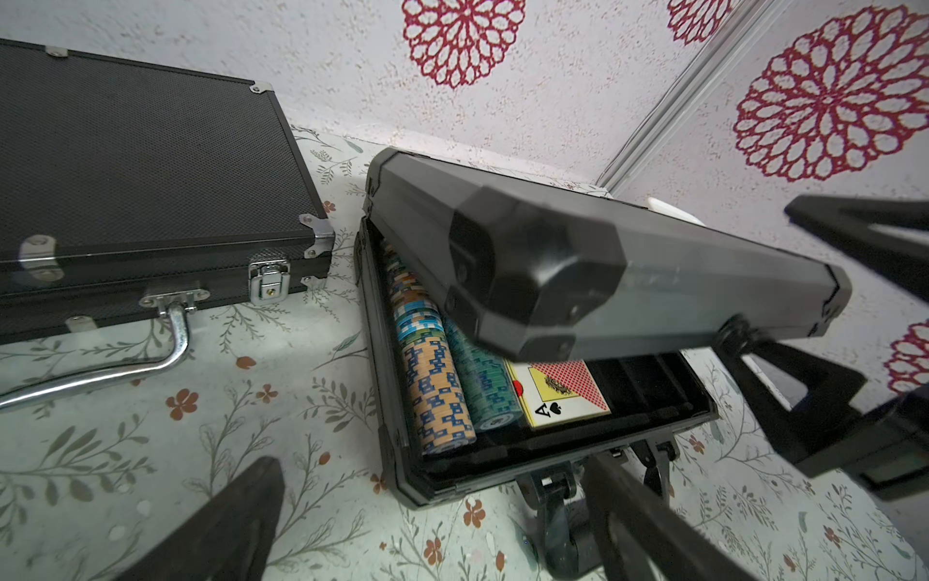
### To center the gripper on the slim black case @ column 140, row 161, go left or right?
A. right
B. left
B.

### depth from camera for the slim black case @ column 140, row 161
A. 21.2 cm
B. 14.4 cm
A.

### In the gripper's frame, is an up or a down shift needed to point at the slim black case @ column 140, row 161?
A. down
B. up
B.

